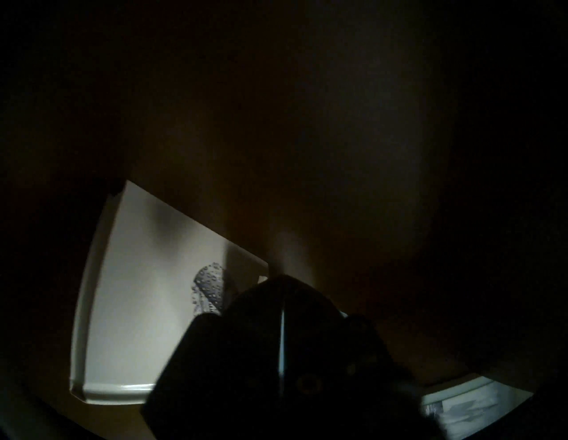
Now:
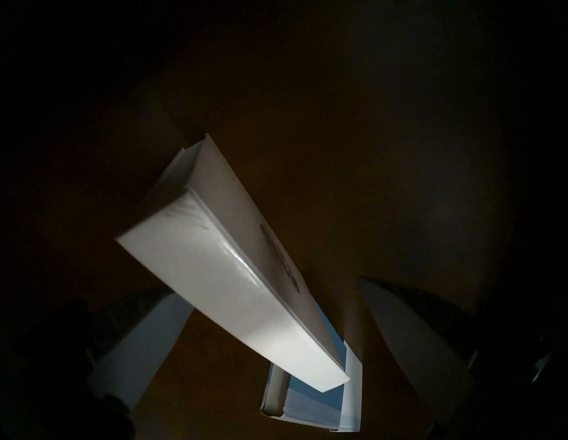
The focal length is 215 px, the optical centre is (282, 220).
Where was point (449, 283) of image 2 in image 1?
[376, 204]
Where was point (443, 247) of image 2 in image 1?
[354, 159]
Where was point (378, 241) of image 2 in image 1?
[260, 169]
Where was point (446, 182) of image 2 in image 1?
[325, 43]
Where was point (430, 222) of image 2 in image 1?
[321, 122]
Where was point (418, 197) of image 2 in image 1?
[286, 80]
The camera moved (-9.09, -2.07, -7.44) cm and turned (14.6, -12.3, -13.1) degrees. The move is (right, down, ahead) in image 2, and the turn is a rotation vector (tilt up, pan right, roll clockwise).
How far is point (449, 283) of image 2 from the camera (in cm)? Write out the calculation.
In image 1: (376, 204)
Lens distortion: too large to triangulate
Estimated depth ≈ 28.2 cm
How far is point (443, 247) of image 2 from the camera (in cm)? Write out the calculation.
In image 1: (354, 159)
Lens distortion: too large to triangulate
Estimated depth ≈ 24.1 cm
